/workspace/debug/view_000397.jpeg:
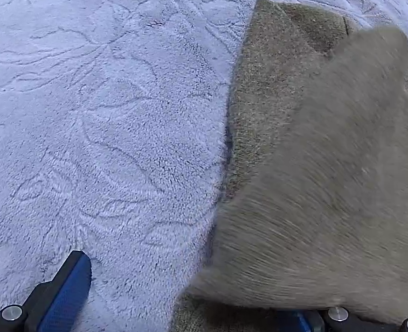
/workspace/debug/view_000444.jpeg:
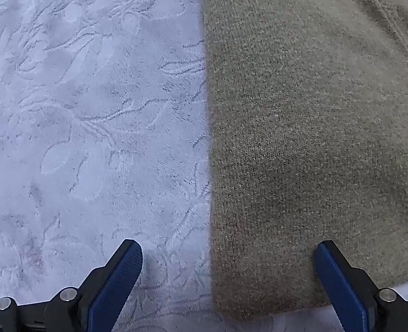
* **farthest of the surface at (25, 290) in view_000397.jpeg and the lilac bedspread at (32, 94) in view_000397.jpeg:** lilac bedspread at (32, 94) in view_000397.jpeg
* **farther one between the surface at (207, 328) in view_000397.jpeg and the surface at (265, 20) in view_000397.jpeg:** surface at (265, 20) in view_000397.jpeg
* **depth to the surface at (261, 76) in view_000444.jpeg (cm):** 14
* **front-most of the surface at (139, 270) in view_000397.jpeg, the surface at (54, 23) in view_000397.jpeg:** surface at (139, 270) in view_000397.jpeg
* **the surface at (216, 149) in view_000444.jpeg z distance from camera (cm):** 14
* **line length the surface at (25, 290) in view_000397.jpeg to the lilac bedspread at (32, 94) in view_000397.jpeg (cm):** 10
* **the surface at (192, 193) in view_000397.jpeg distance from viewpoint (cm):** 12
